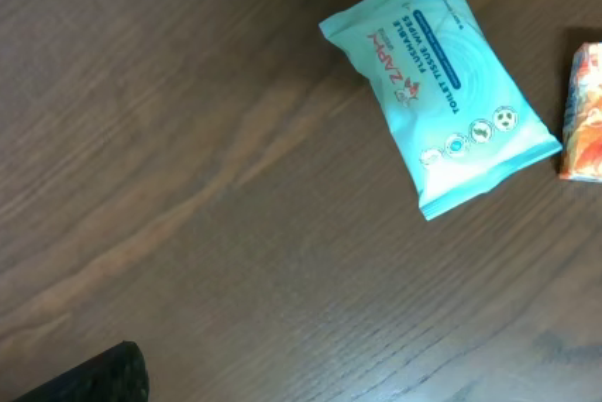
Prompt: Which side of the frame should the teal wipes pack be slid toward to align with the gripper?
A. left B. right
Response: A

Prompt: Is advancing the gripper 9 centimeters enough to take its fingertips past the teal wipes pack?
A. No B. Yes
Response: A

